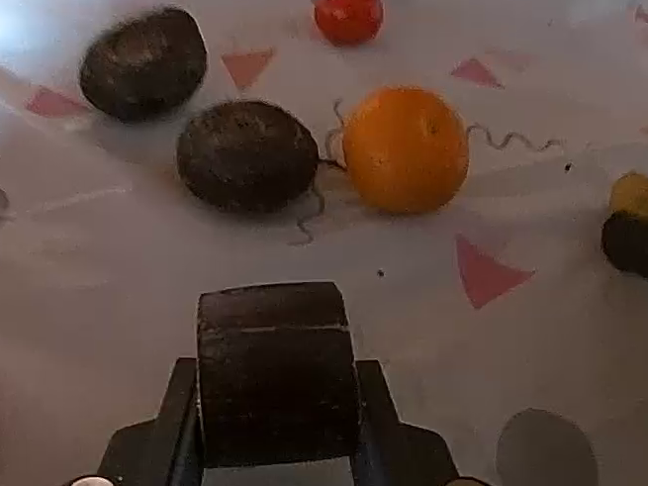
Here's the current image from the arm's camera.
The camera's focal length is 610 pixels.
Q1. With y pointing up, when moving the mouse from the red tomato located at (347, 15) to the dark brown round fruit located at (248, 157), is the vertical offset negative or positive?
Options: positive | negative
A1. negative

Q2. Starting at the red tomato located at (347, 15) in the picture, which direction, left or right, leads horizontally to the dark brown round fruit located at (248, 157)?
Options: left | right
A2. left

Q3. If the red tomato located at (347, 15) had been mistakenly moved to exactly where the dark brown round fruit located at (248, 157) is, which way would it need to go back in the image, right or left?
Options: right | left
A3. right

